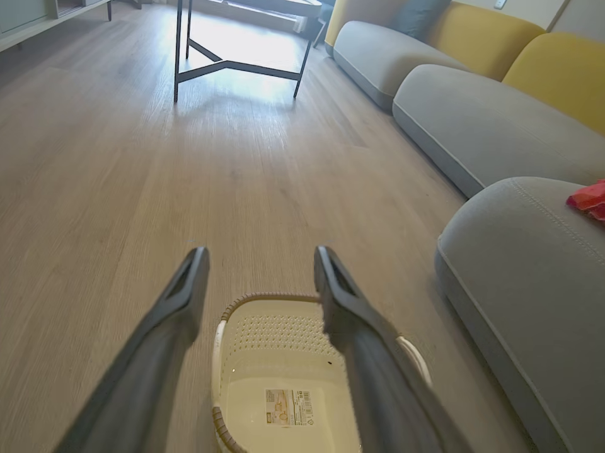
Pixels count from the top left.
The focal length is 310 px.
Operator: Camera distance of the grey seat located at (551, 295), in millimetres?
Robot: 553
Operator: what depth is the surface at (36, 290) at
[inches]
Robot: 22
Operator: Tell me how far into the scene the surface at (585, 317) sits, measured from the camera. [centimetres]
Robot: 51
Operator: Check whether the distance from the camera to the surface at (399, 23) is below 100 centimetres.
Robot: No
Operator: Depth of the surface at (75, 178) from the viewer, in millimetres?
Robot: 795
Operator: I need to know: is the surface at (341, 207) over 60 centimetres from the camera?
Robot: Yes
